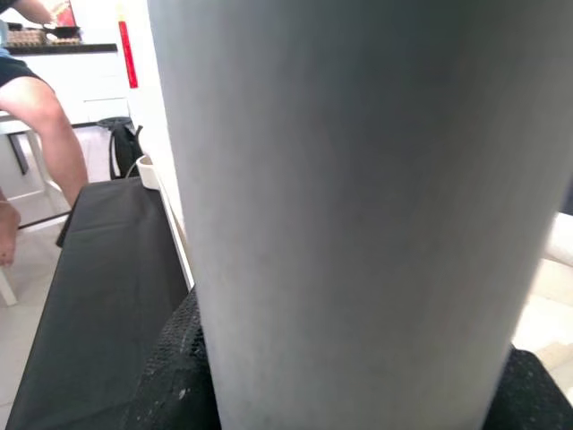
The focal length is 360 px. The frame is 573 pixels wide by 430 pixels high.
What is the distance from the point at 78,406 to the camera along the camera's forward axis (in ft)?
0.829

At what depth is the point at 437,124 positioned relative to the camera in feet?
0.136

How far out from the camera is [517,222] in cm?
4.9

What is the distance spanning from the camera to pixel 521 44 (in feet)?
0.128

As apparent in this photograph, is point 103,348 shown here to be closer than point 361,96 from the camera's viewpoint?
No

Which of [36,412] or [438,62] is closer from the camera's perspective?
[438,62]

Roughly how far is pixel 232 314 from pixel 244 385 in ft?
0.042

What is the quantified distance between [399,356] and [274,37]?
0.157 feet

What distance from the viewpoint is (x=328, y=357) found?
5.6cm

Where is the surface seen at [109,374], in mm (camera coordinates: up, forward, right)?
(-124, 275, -135)

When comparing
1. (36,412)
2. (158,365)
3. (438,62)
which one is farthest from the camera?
(36,412)

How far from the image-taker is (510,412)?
6.2cm

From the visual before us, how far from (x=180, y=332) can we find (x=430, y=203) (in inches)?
1.92

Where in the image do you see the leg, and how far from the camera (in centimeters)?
[358,196], 4.5 centimeters

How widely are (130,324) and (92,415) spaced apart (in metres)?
0.081

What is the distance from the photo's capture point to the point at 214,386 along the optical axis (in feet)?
0.204

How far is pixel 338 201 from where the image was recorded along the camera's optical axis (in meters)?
0.046

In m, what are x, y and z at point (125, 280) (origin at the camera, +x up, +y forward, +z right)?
(-0.071, 0.369, -0.164)
